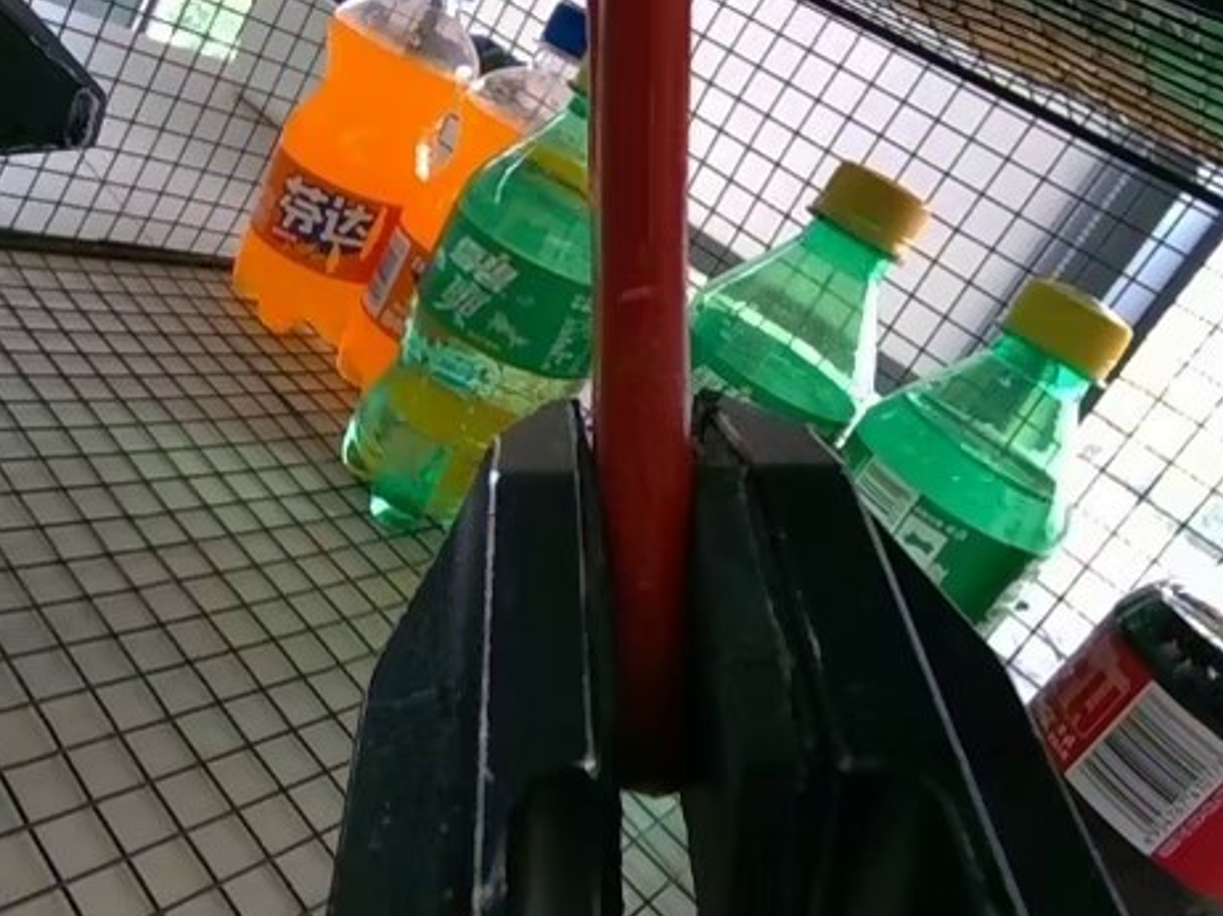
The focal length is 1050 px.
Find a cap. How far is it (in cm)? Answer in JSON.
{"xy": [1070, 324], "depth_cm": 26.4}
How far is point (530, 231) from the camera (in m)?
0.282
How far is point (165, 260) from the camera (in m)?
0.396
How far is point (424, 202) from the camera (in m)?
0.357
